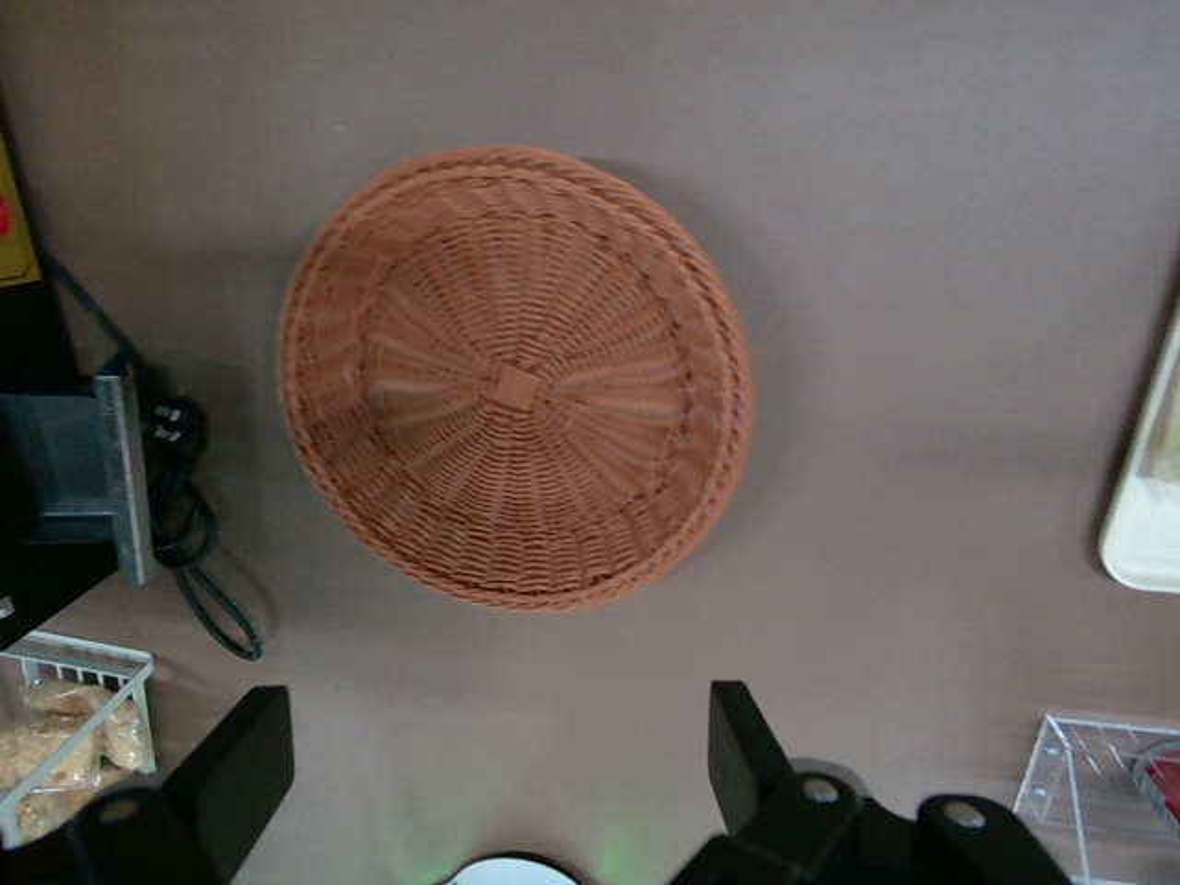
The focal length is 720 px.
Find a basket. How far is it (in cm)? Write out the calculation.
Location: (513, 360)
Edges: (343, 205), (689, 551)
Apparent size = √((689 − 343)² + (551 − 205)²) = 489 px
Actual size ≈ 28.8 cm
Depth = focal length × actual size ÷ apparent size = 720 × 28.8 ÷ 489 = 42.4 cm
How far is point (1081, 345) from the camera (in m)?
0.43
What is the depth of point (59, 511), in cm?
51.0
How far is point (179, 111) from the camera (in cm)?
44.4
